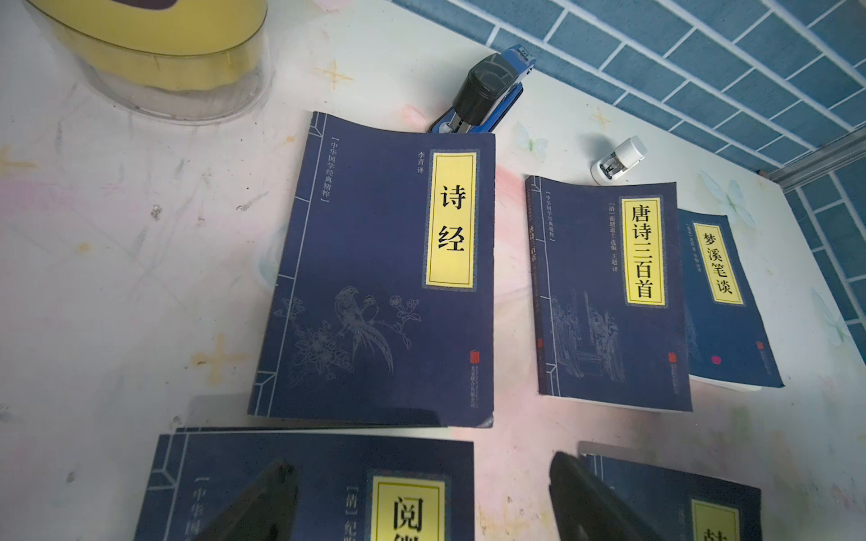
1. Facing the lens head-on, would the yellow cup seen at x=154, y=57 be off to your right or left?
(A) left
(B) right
B
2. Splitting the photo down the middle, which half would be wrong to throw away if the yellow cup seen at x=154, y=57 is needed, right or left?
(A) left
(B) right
A
